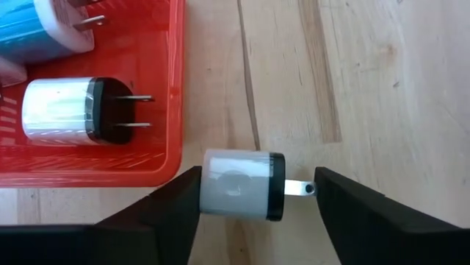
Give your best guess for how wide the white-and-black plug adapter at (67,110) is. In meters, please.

Around 0.030 m

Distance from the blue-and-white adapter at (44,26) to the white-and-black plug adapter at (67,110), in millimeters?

Around 42 mm

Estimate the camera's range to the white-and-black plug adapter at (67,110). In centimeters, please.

Around 10.1 cm

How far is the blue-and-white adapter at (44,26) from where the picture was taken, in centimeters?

Around 10.7 cm

